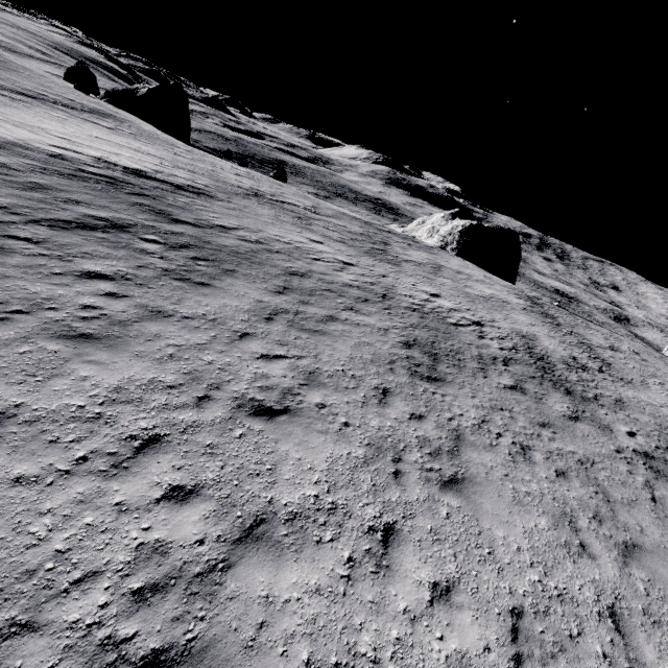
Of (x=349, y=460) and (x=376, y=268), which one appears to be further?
(x=376, y=268)

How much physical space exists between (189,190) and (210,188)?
267 centimetres

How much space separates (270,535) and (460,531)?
3496mm

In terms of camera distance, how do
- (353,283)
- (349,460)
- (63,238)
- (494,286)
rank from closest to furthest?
(349,460) < (63,238) < (353,283) < (494,286)

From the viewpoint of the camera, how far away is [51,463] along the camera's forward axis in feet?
14.9

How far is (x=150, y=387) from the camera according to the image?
20.7 ft

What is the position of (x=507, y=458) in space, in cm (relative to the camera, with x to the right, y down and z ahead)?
(443, 318, 852)

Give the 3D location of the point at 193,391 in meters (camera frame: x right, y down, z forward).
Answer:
(-2.78, 1.15, 6.61)

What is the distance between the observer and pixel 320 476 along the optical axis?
19.6ft

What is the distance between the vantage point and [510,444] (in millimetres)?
9172

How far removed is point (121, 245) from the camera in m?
10.8

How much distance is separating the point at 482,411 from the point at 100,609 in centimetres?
968

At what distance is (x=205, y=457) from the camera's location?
5465mm

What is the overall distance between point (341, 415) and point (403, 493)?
2.07 m

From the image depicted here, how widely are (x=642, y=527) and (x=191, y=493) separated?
1029cm

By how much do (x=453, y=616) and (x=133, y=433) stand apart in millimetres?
5504

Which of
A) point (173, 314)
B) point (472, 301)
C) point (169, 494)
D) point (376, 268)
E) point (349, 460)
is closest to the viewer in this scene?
point (169, 494)

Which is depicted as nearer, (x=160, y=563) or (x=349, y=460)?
(x=160, y=563)

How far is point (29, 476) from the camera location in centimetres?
433

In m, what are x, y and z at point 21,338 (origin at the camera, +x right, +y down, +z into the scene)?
(-5.79, 0.09, 6.19)

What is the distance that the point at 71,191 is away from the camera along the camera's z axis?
13.0 m

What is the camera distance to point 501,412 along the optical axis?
34.7ft

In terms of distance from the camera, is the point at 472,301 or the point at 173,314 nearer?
the point at 173,314
